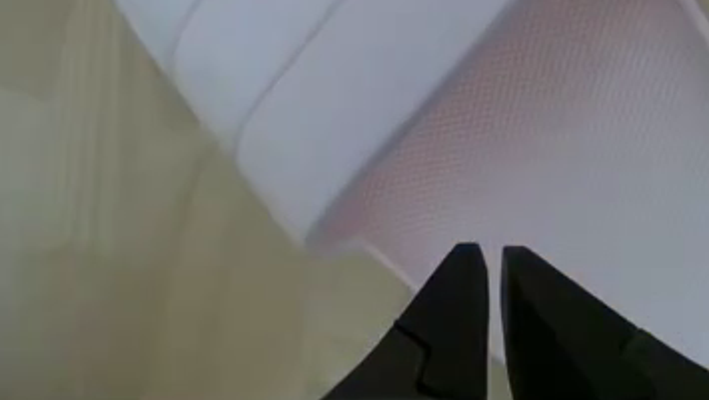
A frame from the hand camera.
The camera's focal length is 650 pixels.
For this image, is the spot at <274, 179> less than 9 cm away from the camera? No
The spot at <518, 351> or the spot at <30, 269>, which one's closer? The spot at <518, 351>
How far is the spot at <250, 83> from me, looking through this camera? Approx. 12.1 cm
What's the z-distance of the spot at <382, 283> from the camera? Approx. 18.0 cm
